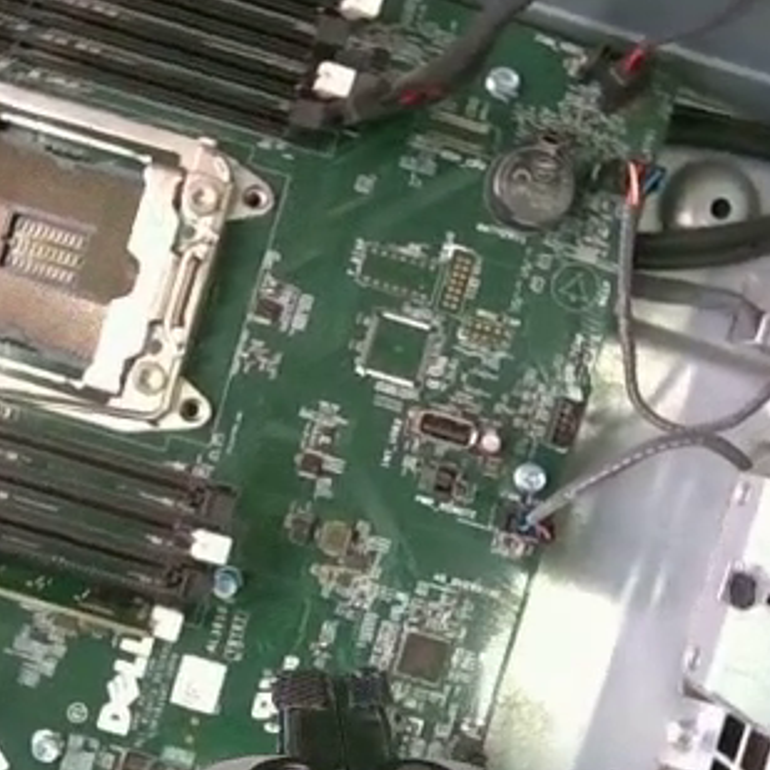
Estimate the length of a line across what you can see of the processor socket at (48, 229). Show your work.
Actual span ≈ 7.6 cm
Edges: (1, 395), (84, 105)
Apparent span = √((84 − 1)² + (395 − 105)²) = 302 px
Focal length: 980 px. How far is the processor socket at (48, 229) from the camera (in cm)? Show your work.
Distance = focal length × actual span ÷ apparent span = 980 × 7.6 ÷ 302 = 24.7 cm
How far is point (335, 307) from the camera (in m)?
0.252
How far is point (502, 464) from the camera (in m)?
0.253
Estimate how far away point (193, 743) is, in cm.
25.2
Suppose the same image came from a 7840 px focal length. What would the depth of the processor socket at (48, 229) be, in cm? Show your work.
Distance = focal length × actual span ÷ apparent span = 7840 × 7.6 ÷ 302 = 197.3 cm
